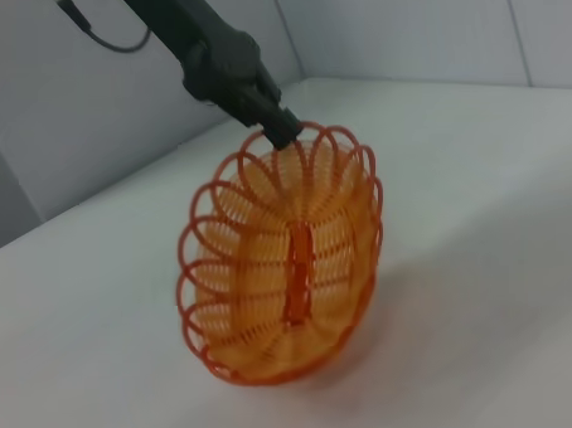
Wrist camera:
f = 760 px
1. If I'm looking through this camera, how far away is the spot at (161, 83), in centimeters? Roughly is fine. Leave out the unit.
97
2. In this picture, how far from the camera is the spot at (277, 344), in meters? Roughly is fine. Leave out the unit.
0.46
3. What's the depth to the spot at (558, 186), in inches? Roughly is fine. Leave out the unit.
21
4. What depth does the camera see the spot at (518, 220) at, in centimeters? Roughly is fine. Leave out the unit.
52
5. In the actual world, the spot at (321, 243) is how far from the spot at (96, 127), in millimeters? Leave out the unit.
545
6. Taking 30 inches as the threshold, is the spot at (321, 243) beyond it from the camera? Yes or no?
no
